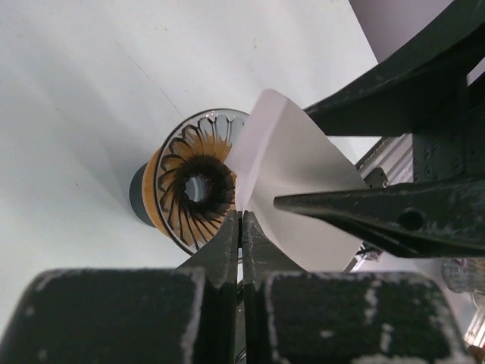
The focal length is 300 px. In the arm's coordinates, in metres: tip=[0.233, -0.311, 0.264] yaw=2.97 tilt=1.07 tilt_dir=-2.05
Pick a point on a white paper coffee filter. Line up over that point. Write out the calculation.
White paper coffee filter: pixel (291, 171)
Where the gripper would land: (189, 218)
Error right in the picture ≈ 0.028 m
Error up in the picture ≈ 0.026 m
Picture right, in the arm's axes = (cos(yaw), sin(yaw)) = (cos(2.97), sin(2.97)) = (-0.985, 0.171)
Picture up, in the arm's axes = (-sin(yaw), cos(yaw)) = (-0.171, -0.985)
Move = error right × picture right + error up × picture up = 0.028 × (-0.985, 0.171) + 0.026 × (-0.171, -0.985) = (-0.032, -0.021) m
Target = tip + move = (0.233, -0.311) + (-0.032, -0.021) = (0.201, -0.332) m
Length of the move = √((-0.032)² + (-0.021)²) = 0.038 m
Lined up before the move (within 0.02 m)? 0.038 ≥ 0.02, so no
